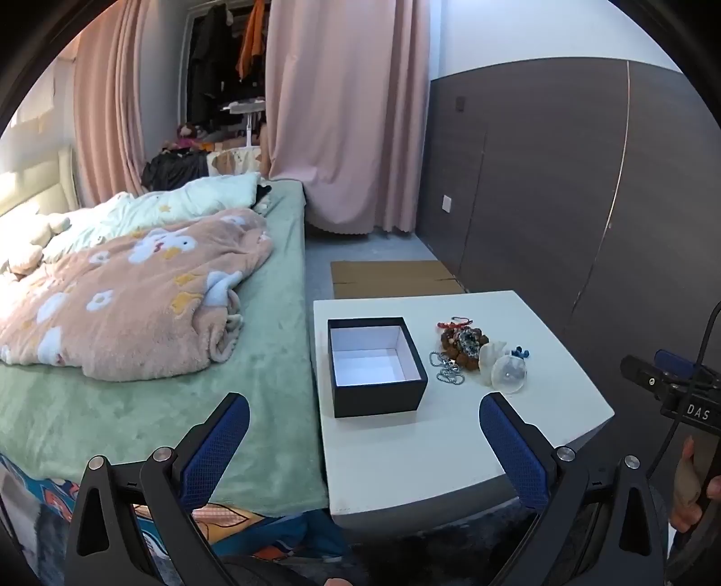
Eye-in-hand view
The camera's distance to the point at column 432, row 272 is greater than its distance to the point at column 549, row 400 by 116.5 cm.
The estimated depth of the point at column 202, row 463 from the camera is 6.5 cm.
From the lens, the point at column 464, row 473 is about 24.4 cm away.
